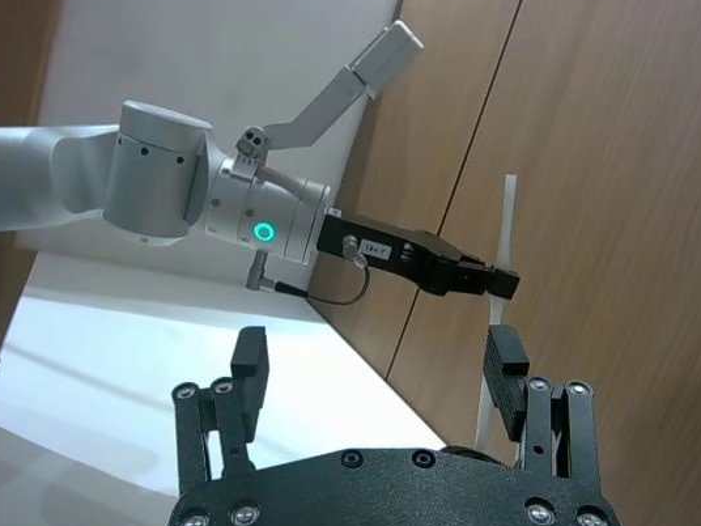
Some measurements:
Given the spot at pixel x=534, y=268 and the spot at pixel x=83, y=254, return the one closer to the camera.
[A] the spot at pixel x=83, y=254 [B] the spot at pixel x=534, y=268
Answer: [B] the spot at pixel x=534, y=268
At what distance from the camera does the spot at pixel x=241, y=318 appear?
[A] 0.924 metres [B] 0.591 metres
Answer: [A] 0.924 metres
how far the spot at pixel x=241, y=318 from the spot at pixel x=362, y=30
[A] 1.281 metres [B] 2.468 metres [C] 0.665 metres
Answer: [C] 0.665 metres
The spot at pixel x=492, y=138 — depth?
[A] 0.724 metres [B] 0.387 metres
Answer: [A] 0.724 metres
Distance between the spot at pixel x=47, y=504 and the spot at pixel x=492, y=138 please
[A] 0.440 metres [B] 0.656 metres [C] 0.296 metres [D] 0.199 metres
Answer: [B] 0.656 metres
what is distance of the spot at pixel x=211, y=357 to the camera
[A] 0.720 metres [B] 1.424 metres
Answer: [A] 0.720 metres
